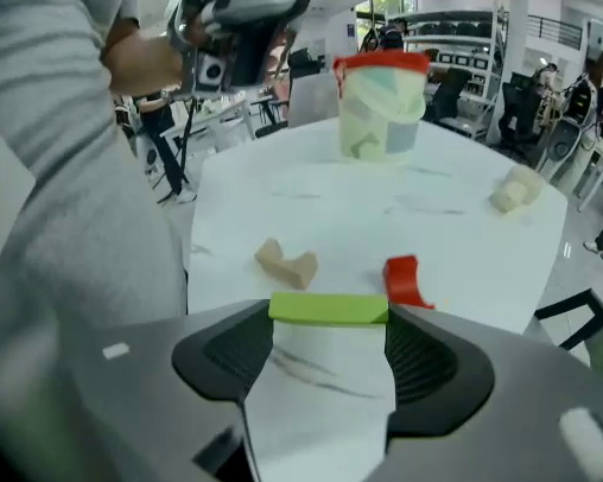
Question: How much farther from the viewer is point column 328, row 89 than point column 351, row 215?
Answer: 557 millimeters

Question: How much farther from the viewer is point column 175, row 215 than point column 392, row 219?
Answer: 1703 millimeters

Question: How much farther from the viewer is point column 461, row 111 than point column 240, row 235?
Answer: 1494 millimeters

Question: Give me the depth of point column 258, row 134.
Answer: 1613 millimeters

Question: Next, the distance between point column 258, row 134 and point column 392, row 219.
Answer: 1819 millimeters

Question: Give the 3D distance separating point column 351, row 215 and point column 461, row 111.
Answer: 3580 millimeters

